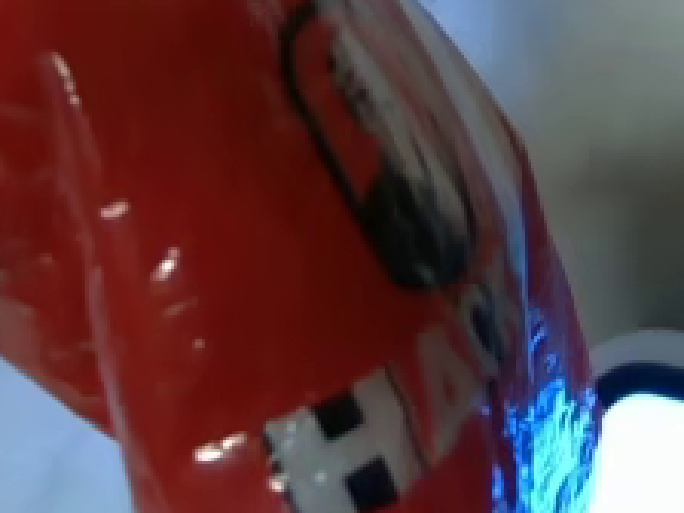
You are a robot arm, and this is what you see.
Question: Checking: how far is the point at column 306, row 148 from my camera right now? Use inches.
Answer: around 2.4 in

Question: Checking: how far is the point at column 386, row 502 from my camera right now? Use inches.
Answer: around 2.4 in

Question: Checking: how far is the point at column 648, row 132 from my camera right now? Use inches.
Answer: around 9.4 in

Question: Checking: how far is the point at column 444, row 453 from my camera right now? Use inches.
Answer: around 2.5 in

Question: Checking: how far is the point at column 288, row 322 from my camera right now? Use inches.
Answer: around 2.3 in

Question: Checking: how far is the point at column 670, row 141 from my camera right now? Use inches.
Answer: around 9.5 in

